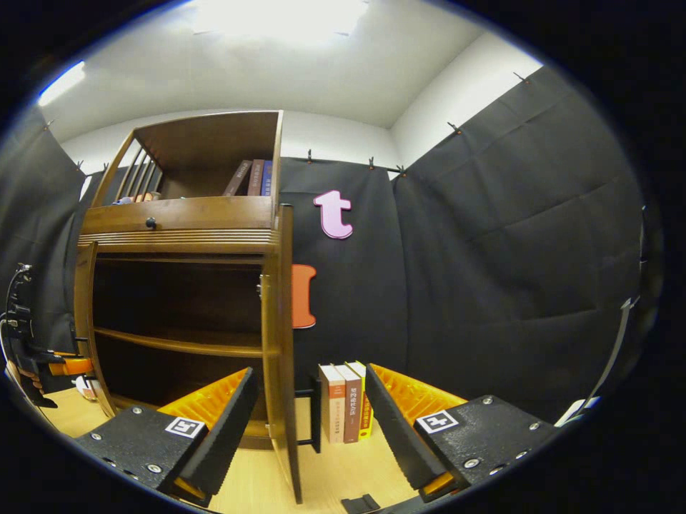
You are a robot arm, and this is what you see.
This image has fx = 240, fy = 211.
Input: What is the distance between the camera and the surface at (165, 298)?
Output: Seen from the camera, the surface at (165, 298) lies at a depth of 694 mm.
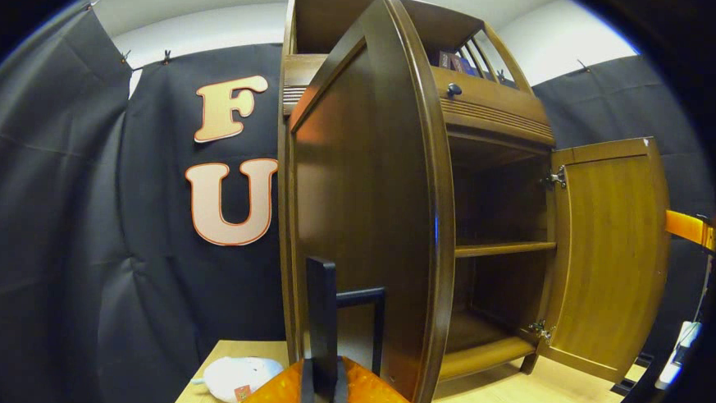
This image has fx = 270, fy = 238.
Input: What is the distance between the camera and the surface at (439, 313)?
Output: Seen from the camera, the surface at (439, 313) lies at a depth of 118 mm.
